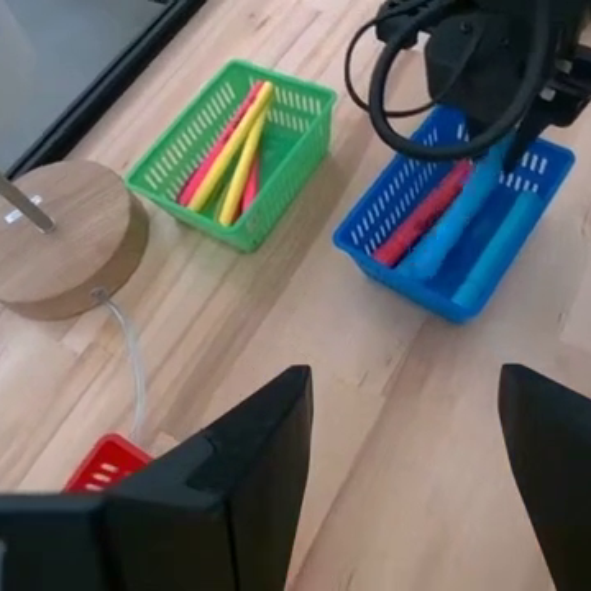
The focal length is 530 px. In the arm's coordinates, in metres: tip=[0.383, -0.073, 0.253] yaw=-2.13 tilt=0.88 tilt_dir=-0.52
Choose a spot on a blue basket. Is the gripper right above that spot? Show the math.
Blue basket: pixel (411, 178)
Where the gripper would land: (403, 541)
Gap right in the picture ≈ 0.017 m
Gap up in the picture ≈ 0.258 m
Picture right, in the arm's axes = (cos(yaw), sin(yaw)) = (cos(-2.13), sin(-2.13)) = (-0.531, -0.848)
Picture up, in the arm's axes = (-sin(yaw), cos(yaw)) = (0.848, -0.531)
Move = gap right × picture right + gap up × picture up = 0.017 × (-0.531, -0.848) + 0.258 × (0.848, -0.531) = (0.210, -0.151) m
Target = tip + move = (0.383, -0.073) + (0.210, -0.151) = (0.593, -0.224) m
Length of the move = √(0.210² + (-0.151)²) = 0.259 m
Lined up (within 0.02 m)? 0.259 ≥ 0.02, so no
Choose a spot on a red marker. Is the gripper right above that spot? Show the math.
Red marker: pixel (414, 227)
Where the gripper would land: (403, 541)
Gap right in the picture ≈ 0.017 m
Gap up in the picture ≈ 0.221 m
Picture right, in the arm's axes = (cos(yaw), sin(yaw)) = (cos(-2.13), sin(-2.13)) = (-0.531, -0.848)
Picture up, in the arm's axes = (-sin(yaw), cos(yaw)) = (0.848, -0.531)
Move = gap right × picture right + gap up × picture up = 0.017 × (-0.531, -0.848) + 0.221 × (0.848, -0.531) = (0.178, -0.132) m
Target = tip + move = (0.383, -0.073) + (0.178, -0.132) = (0.561, -0.205) m
Length of the move = √(0.178² + (-0.132)²) = 0.222 m
Lined up (within 0.02 m)? 0.222 ≥ 0.02, so no
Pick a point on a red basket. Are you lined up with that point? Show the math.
Red basket: pixel (115, 458)
Where the gripper would land: (403, 541)
Gap right in the picture ≈ -0.175 m
Gap up in the picture ≈ 0.044 m
Picture right, in the arm's axes = (cos(yaw), sin(yaw)) = (cos(-2.13), sin(-2.13)) = (-0.531, -0.848)
Picture up, in the arm's axes = (-sin(yaw), cos(yaw)) = (0.848, -0.531)
Move = gap right × picture right + gap up × picture up = -0.175 × (-0.531, -0.848) + 0.044 × (0.848, -0.531) = (0.130, 0.125) m
Target = tip + move = (0.383, -0.073) + (0.130, 0.125) = (0.513, 0.052) m
Length of the move = √(0.130² + 0.125²) = 0.180 m
Lined up (within 0.02 m)? 0.180 ≥ 0.02, so no
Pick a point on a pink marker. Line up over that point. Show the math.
Pink marker: pixel (191, 186)
Where the gripper would land: (403, 541)
Gap right in the picture ≈ -0.169 m
Gap up in the picture ≈ 0.278 m
Picture right, in the arm's axes = (cos(yaw), sin(yaw)) = (cos(-2.13), sin(-2.13)) = (-0.531, -0.848)
Picture up, in the arm's axes = (-sin(yaw), cos(yaw)) = (0.848, -0.531)
Move = gap right × picture right + gap up × picture up = -0.169 × (-0.531, -0.848) + 0.278 × (0.848, -0.531) = (0.325, -0.004) m
Target = tip + move = (0.383, -0.073) + (0.325, -0.004) = (0.708, -0.077) m
Length of the move = √(0.325² + (-0.004)²) = 0.325 m
Lined up before moving (within 0.02 m)? 0.325 ≥ 0.02, so no
